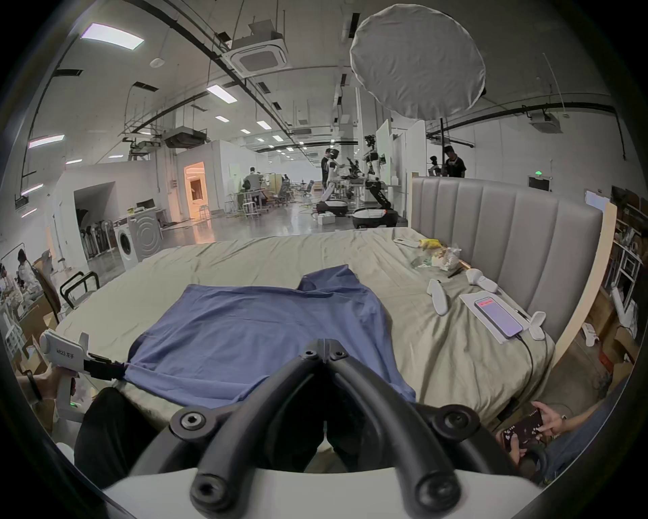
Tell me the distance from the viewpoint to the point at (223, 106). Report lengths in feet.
17.0 ft.
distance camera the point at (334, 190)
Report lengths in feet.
14.3 ft.
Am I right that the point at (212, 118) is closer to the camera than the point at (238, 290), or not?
No.
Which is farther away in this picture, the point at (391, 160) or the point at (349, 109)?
The point at (349, 109).
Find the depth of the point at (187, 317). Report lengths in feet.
1.5 ft.
